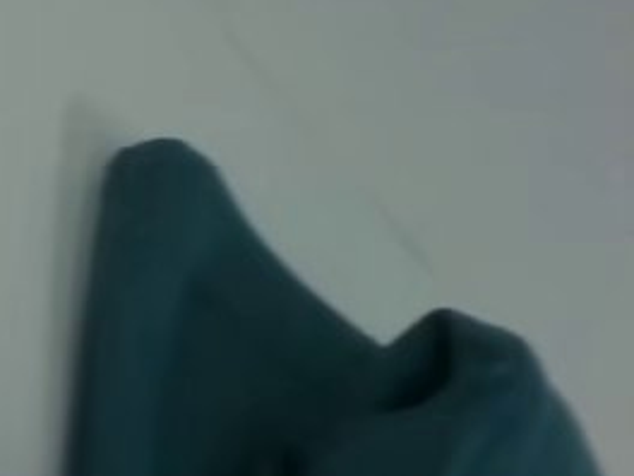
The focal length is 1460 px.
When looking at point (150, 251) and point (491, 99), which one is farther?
point (491, 99)

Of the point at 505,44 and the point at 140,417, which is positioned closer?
the point at 140,417

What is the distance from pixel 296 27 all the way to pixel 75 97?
0.104m

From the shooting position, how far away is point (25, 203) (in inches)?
9.20

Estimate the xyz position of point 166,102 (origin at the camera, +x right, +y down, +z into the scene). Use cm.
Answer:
(-2.9, -2.7, 28.6)

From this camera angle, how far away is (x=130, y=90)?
10.88 inches

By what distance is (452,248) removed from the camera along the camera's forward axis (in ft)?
1.229

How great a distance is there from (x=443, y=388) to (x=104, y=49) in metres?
0.091

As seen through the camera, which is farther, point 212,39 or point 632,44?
point 632,44

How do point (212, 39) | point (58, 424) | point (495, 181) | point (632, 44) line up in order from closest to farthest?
1. point (58, 424)
2. point (212, 39)
3. point (495, 181)
4. point (632, 44)

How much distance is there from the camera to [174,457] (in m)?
0.227

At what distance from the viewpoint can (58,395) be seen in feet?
0.723

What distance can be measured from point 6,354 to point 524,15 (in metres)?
0.335

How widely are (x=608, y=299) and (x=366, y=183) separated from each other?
0.458 ft

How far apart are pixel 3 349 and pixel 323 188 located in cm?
12.7

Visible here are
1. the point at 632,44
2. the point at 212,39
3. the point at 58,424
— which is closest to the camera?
the point at 58,424

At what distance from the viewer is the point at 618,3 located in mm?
631

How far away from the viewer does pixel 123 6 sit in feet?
0.946

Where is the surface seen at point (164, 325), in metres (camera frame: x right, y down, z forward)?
(-0.025, 0.014, 0.238)

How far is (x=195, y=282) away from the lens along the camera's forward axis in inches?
9.83

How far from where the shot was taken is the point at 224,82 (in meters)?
0.310

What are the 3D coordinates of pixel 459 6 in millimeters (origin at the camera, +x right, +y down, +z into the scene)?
(43, -71, 461)
